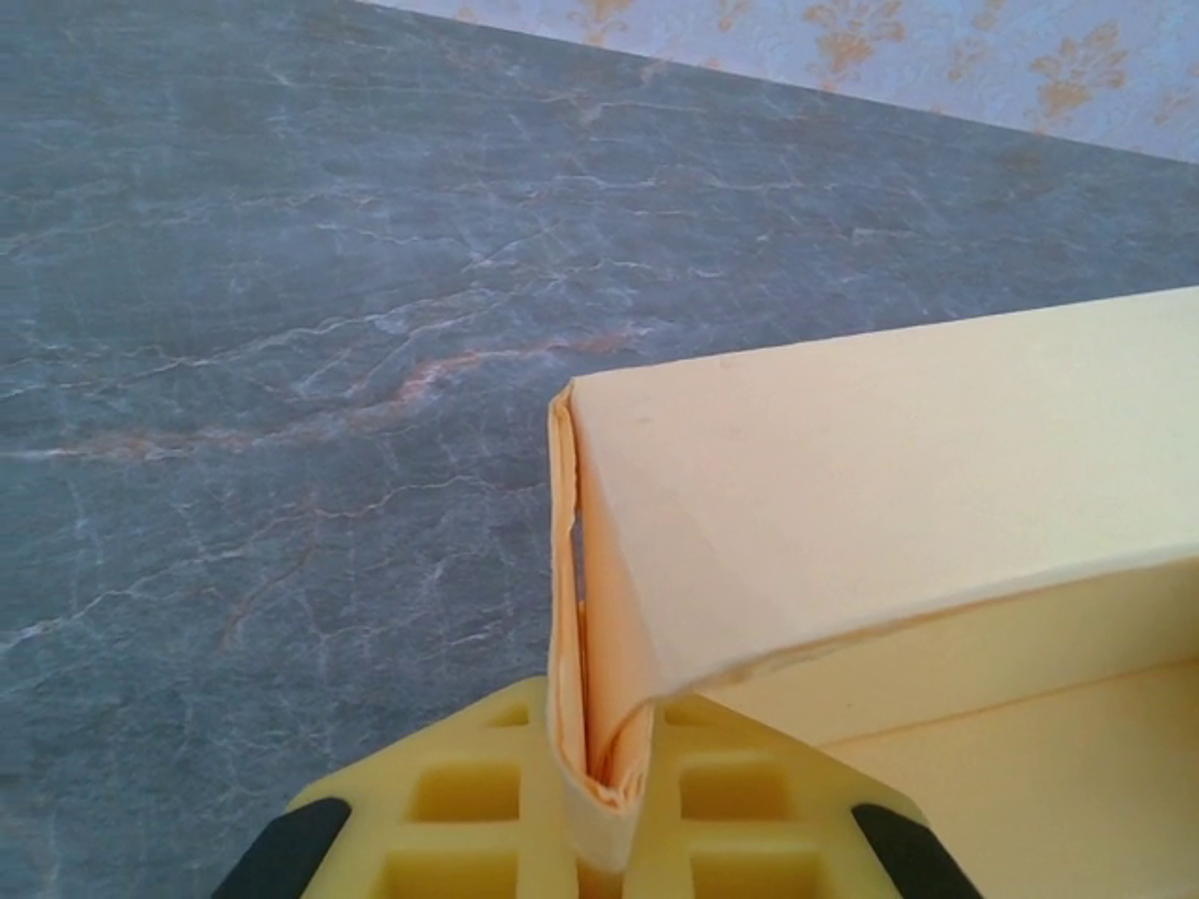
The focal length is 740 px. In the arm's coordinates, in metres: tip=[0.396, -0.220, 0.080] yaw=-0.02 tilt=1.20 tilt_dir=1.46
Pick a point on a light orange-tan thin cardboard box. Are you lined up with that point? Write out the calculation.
Light orange-tan thin cardboard box: pixel (909, 544)
Where the gripper would land if lowered vertically: (599, 723)
Gap right in the image ≈ 0.024 m
Gap up in the image ≈ 0.005 m
Image right, in the arm's axes = (cos(yaw), sin(yaw)) = (cos(-0.02), sin(-0.02)) = (1.000, -0.020)
Image up, in the arm's axes = (-sin(yaw), cos(yaw)) = (0.020, 1.000)
Move = gap right * image right + gap up * image up = 0.024 * (1.000, -0.020) + 0.005 * (0.020, 1.000) = (0.024, 0.005) m
Target = tip + move = (0.396, -0.220) + (0.024, 0.005) = (0.420, -0.215) m
Distance to move = sqrt(0.024^2 + 0.005^2) = 0.025 m
Lined up (within 0.02 m)? 0.025 >= 0.02, so no
